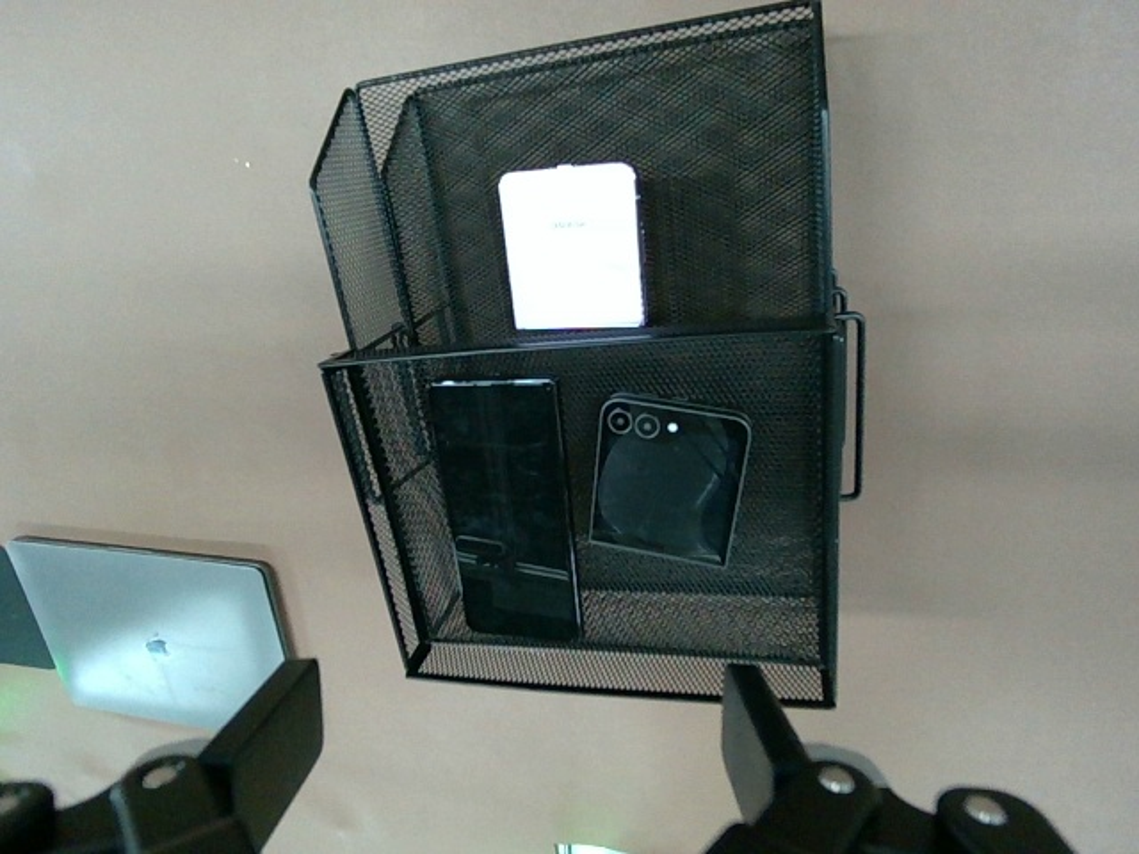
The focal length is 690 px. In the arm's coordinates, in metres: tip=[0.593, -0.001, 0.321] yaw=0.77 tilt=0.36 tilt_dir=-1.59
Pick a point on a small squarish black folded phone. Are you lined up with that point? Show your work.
Small squarish black folded phone: pixel (666, 477)
Where the gripper would land: (643, 425)
Gap right in the picture: about 0.012 m
Gap up in the picture: about -0.027 m
Picture right, in the arm's axes = (cos(yaw), sin(yaw)) = (cos(0.77), sin(0.77)) = (0.718, 0.696)
Picture up, in the arm's axes = (-sin(yaw), cos(yaw)) = (-0.696, 0.718)
Move = gap right * picture right + gap up * picture up = 0.012 * (0.718, 0.696) + (-0.027) * (-0.696, 0.718) = (0.027, -0.011) m
Target = tip + move = (0.593, -0.001) + (0.027, -0.011) = (0.620, -0.012) m
Length of the move = sqrt(0.027^2 + (-0.011)^2) = 0.029 m
Lined up (within 0.02 m)? 0.029 >= 0.02, so no
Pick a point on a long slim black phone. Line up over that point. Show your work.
Long slim black phone: pixel (506, 504)
Where the gripper would land: (643, 425)
Gap right in the picture: about -0.072 m
Gap up in the picture: about -0.053 m
Picture right, in the arm's axes = (cos(yaw), sin(yaw)) = (cos(0.77), sin(0.77)) = (0.718, 0.696)
Picture up, in the arm's axes = (-sin(yaw), cos(yaw)) = (-0.696, 0.718)
Move = gap right * picture right + gap up * picture up = -0.072 * (0.718, 0.696) + (-0.053) * (-0.696, 0.718) = (-0.015, -0.088) m
Target = tip + move = (0.593, -0.001) + (-0.015, -0.088) = (0.578, -0.089) m
Length of the move = sqrt((-0.015)^2 + (-0.088)^2) = 0.089 m
Lined up to begin with (within 0.02 m)? 0.089 >= 0.02, so no
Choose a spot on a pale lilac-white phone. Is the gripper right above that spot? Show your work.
Pale lilac-white phone: pixel (572, 246)
Where the gripper would land: (643, 425)
Gap right in the picture: about -0.047 m
Gap up in the picture: about 0.076 m
Picture right, in the arm's axes = (cos(yaw), sin(yaw)) = (cos(0.77), sin(0.77)) = (0.718, 0.696)
Picture up, in the arm's axes = (-sin(yaw), cos(yaw)) = (-0.696, 0.718)
Move = gap right * picture right + gap up * picture up = -0.047 * (0.718, 0.696) + 0.076 * (-0.696, 0.718) = (-0.087, 0.022) m
Target = tip + move = (0.593, -0.001) + (-0.087, 0.022) = (0.506, 0.021) m
Length of the move = sqrt((-0.087)^2 + 0.022^2) = 0.090 m
Lined up (within 0.02 m)? 0.090 >= 0.02, so no
